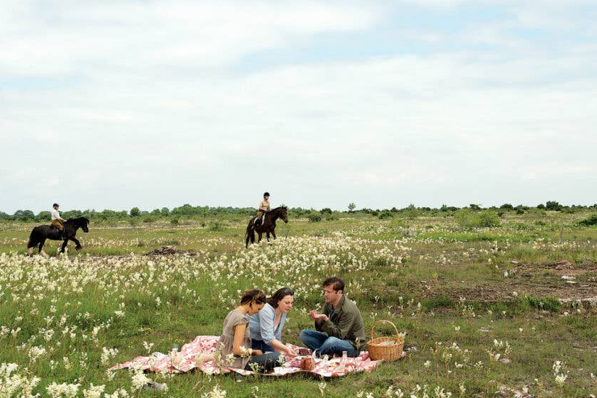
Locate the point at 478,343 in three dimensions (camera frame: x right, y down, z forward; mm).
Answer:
(4016, 3211, 11456)

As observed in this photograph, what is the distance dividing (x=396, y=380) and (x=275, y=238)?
1960 cm

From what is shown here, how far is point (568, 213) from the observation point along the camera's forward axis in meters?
64.2

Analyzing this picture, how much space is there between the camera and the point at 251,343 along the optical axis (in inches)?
389

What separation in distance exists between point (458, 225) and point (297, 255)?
22024mm

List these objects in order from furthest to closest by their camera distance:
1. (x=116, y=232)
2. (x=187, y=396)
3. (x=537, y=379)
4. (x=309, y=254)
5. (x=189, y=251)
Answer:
(x=116, y=232) → (x=189, y=251) → (x=309, y=254) → (x=537, y=379) → (x=187, y=396)

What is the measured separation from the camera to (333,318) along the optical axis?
10.8 m

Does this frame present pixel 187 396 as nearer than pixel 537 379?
Yes

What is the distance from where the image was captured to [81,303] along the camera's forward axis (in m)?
13.3

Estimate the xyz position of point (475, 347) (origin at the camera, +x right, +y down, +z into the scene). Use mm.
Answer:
(3788, 3182, 10980)

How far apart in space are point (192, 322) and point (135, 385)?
6750 millimetres

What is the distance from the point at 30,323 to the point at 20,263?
7.61 meters

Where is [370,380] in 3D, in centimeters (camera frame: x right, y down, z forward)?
(123, 310, 886)

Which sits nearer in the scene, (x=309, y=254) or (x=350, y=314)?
(x=350, y=314)

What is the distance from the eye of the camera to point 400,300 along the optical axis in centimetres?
1477

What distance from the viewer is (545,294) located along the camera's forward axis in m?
15.2

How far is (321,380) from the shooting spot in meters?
8.81

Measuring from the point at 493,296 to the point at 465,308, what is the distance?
146 centimetres

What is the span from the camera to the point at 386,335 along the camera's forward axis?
40.9 ft

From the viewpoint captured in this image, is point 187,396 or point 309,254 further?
point 309,254

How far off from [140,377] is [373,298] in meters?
10.2

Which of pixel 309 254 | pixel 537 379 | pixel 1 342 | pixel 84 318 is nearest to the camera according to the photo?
pixel 537 379

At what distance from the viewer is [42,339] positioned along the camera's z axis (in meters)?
11.2
